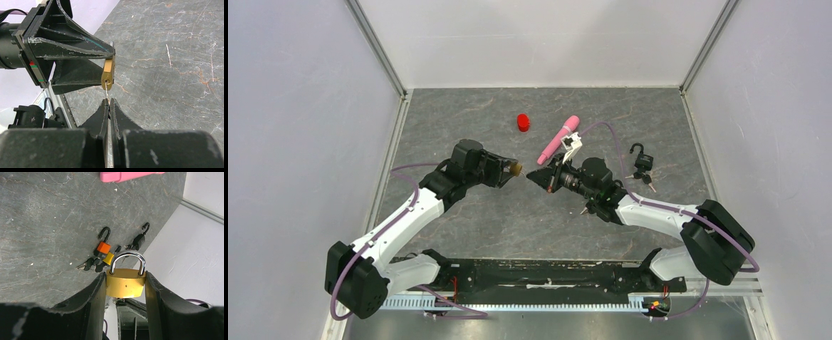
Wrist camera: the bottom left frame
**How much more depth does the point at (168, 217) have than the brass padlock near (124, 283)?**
0.626 m

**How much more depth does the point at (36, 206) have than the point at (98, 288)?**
0.137 m

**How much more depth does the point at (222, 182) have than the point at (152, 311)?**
0.476 m

